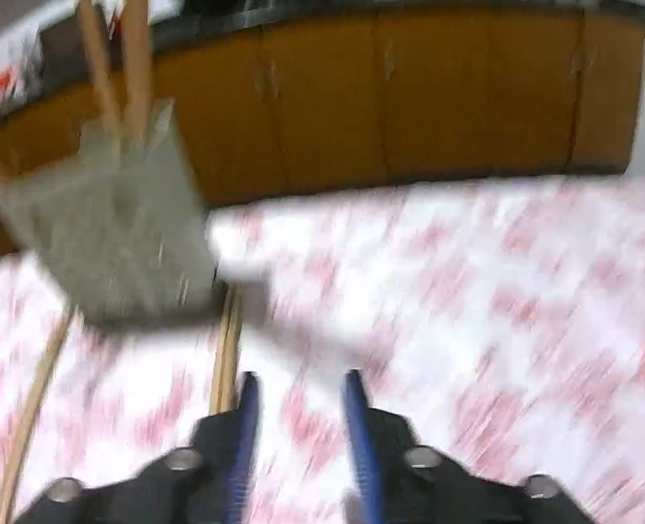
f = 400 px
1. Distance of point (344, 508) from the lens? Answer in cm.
Depth: 17.3 centimetres.
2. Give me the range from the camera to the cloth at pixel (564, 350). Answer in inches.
I'd say 8.9 inches.
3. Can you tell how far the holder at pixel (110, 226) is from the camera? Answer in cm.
That's 22.6 centimetres.
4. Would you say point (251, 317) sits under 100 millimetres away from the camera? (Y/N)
N.
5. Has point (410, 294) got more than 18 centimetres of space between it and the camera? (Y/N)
Y.
